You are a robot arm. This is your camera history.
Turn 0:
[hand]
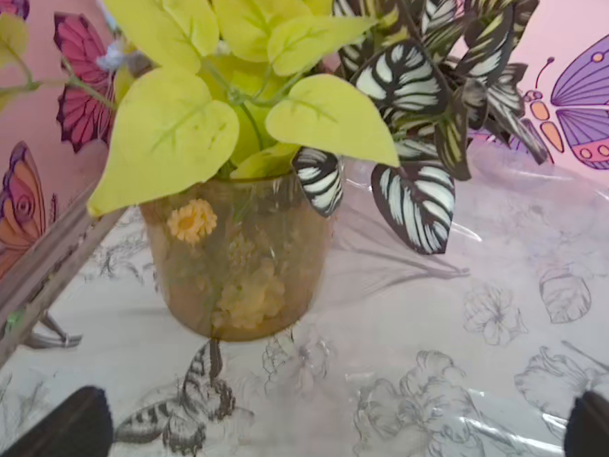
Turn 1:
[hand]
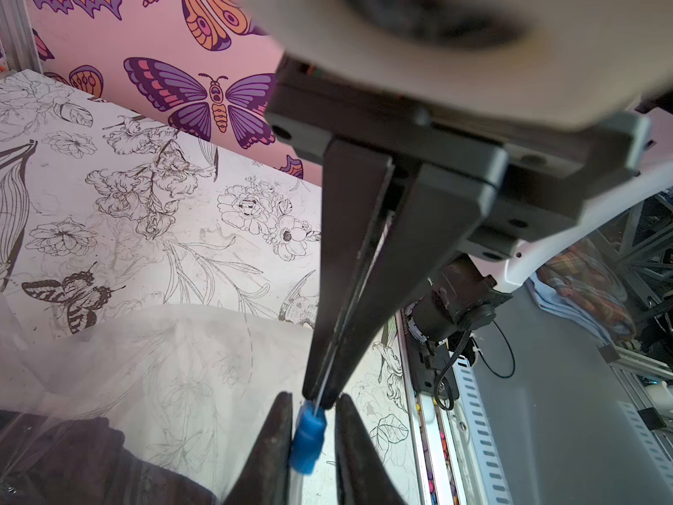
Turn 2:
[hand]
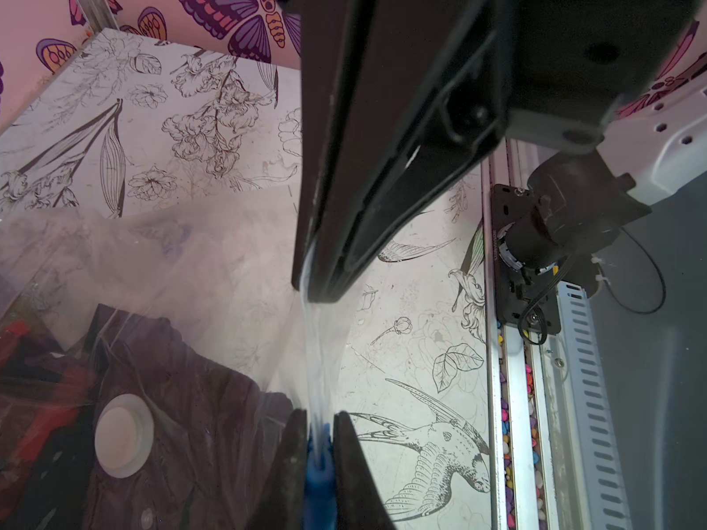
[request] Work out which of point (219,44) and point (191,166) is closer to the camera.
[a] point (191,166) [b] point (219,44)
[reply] [a]
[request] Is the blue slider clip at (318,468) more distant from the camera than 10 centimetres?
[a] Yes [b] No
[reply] [b]
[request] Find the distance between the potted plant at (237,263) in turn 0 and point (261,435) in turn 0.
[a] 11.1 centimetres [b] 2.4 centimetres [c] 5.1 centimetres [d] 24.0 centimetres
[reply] [a]
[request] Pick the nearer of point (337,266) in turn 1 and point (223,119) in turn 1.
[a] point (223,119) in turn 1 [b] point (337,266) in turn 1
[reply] [b]
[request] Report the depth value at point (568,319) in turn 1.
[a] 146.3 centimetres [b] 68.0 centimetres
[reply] [b]
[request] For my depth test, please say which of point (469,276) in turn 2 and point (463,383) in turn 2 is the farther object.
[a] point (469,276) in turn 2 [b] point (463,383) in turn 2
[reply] [a]
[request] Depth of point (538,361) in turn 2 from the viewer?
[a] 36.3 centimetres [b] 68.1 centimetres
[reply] [a]
